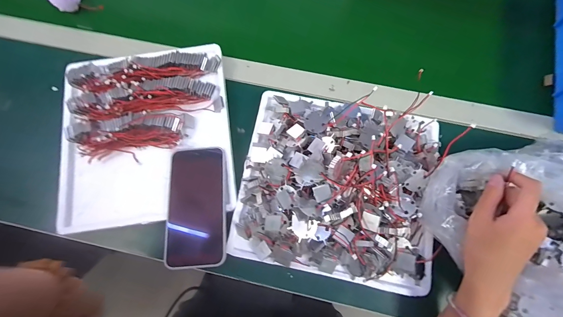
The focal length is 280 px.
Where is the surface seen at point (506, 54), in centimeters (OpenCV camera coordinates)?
(40.4, -18.8, 50.3)

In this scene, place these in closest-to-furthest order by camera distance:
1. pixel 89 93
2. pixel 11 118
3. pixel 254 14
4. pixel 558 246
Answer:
pixel 558 246, pixel 89 93, pixel 11 118, pixel 254 14

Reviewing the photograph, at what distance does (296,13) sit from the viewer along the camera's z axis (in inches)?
59.13

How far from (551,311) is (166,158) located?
499mm

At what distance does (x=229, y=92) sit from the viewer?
17.98 inches

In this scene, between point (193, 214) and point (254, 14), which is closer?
point (193, 214)

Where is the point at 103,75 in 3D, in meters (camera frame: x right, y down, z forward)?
(-0.276, -0.129, 0.424)

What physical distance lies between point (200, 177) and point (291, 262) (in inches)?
6.77

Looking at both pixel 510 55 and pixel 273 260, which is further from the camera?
pixel 510 55

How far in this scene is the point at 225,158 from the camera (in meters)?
0.41

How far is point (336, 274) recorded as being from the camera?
365 mm

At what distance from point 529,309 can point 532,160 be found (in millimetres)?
165

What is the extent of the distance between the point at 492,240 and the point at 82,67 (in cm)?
60.1

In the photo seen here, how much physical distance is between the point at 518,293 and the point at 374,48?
20.25 inches

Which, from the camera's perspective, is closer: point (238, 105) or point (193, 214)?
point (193, 214)

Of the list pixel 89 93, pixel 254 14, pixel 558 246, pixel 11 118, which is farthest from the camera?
pixel 254 14

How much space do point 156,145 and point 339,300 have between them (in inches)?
13.59

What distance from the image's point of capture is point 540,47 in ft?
1.58

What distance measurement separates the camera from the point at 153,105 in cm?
41.8

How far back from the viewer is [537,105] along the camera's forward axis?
46.4 cm

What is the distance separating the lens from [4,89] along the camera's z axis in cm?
46.0

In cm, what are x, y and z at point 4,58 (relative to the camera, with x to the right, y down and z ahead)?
(-47.4, -17.1, 46.7)

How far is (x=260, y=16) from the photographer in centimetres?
149.5
